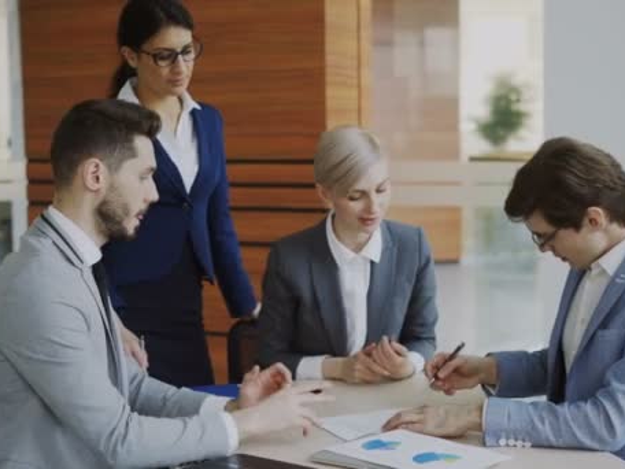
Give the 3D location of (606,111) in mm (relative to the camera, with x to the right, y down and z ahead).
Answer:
(1362, -568, 4865)

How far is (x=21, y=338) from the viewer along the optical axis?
215 cm

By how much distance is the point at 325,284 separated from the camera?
311 cm

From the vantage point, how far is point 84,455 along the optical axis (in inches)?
87.4

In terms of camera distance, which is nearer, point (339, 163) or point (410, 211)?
point (339, 163)

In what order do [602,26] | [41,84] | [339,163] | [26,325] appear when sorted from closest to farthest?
[26,325], [339,163], [602,26], [41,84]

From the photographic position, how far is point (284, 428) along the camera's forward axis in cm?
230

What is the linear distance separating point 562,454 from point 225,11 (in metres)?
4.08

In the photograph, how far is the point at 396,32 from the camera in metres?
6.39

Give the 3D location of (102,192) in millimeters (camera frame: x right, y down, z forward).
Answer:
(-469, -93, 2344)

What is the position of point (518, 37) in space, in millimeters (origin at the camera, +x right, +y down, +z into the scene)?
(1276, -1217, 6498)

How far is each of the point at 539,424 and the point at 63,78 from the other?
4.66 meters

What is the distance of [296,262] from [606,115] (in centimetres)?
231

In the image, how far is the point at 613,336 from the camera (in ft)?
7.56

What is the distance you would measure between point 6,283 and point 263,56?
371 cm

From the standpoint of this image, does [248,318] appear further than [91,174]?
Yes

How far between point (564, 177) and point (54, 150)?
1128mm

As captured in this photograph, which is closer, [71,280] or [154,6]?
[71,280]

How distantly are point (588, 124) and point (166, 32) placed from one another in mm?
2327

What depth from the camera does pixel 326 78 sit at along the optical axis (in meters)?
5.56

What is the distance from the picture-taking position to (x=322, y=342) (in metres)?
3.12

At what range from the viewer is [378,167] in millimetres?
3072

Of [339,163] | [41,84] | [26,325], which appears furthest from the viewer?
[41,84]
